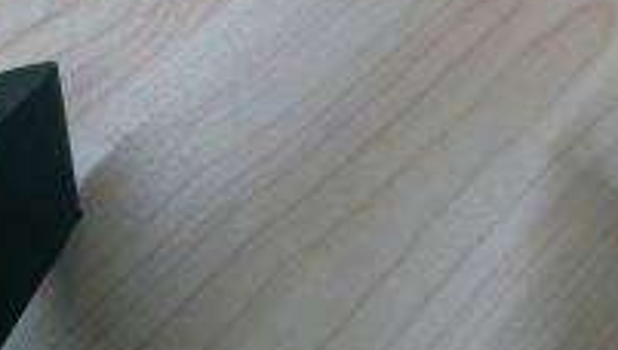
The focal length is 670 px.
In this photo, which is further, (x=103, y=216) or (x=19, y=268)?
(x=103, y=216)

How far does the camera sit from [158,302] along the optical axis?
0.096m

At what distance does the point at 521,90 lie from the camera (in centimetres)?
10.7

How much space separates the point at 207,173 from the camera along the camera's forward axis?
0.335ft

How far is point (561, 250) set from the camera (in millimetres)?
99

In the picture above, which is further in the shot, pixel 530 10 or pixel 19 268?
pixel 530 10

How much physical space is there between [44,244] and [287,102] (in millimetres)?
43

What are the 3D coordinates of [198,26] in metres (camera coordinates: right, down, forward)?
(-0.019, -0.025, 0.110)

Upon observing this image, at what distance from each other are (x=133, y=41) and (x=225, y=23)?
1.6 centimetres

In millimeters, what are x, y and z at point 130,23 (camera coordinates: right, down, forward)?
(-30, -26, 110)

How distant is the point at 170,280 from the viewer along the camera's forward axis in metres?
0.097

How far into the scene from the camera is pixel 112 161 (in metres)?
0.103

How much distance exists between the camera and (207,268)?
98 mm

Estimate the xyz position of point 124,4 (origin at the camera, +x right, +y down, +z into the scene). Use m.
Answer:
(-0.031, -0.029, 0.112)

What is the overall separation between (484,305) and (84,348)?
56 millimetres

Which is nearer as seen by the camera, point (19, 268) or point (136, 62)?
point (19, 268)

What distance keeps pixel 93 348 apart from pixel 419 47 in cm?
6.7

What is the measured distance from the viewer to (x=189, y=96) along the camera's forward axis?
0.348 ft

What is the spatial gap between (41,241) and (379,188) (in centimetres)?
4.8

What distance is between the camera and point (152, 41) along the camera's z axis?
10.9 centimetres

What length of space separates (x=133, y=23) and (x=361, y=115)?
0.135 ft
